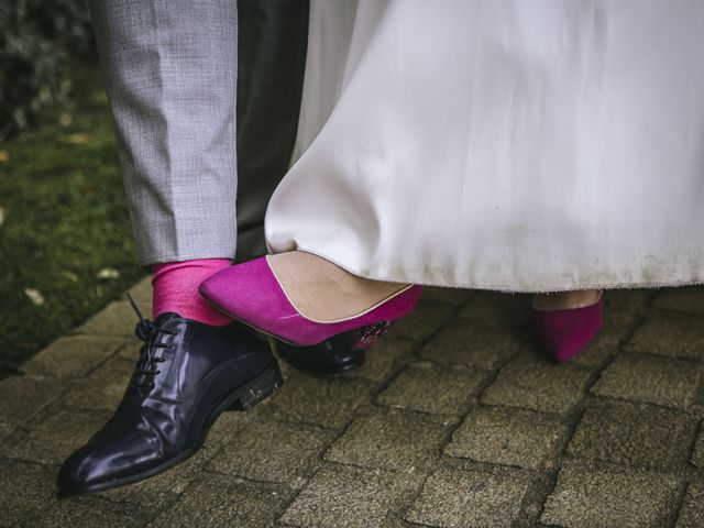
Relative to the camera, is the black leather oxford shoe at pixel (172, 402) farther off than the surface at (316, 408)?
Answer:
No
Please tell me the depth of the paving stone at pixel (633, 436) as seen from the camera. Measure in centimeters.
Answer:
147 cm
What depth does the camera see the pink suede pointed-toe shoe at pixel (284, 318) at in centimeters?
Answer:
144 cm
